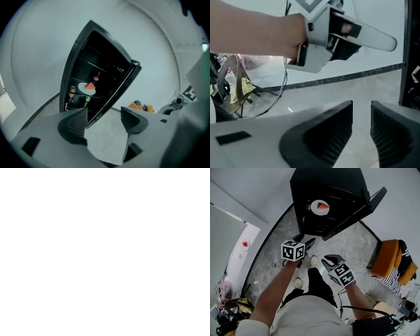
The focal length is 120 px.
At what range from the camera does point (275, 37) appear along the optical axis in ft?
0.627

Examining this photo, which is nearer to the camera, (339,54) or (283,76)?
(339,54)

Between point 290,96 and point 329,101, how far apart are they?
0.480m

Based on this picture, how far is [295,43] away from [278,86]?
1429 mm

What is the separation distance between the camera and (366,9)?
59.4 centimetres

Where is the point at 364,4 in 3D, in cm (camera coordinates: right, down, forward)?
(27.2, -48.5, 57.0)

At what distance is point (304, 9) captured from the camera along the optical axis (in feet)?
0.463

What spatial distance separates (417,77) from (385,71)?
24.25 inches

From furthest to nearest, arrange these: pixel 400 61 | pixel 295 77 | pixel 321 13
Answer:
pixel 295 77 > pixel 400 61 > pixel 321 13

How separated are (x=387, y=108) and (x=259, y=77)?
1588 mm

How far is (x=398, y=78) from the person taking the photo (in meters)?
0.921

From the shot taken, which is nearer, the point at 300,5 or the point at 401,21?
the point at 300,5

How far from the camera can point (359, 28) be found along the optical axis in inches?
6.06

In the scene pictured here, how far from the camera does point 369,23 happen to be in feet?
2.188

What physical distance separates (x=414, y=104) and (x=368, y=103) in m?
0.383

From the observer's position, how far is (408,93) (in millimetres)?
593

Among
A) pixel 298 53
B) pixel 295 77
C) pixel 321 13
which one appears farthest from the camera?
pixel 295 77

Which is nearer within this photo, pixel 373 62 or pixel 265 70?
pixel 373 62

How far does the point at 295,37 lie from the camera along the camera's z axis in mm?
186

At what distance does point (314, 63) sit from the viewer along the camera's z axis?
19.8 cm

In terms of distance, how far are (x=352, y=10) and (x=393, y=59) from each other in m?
0.599

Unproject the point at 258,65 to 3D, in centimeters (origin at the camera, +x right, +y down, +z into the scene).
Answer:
(-61.5, -16.9, 132.7)

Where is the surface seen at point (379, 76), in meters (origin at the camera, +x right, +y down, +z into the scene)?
(0.605, -0.042, 1.045)
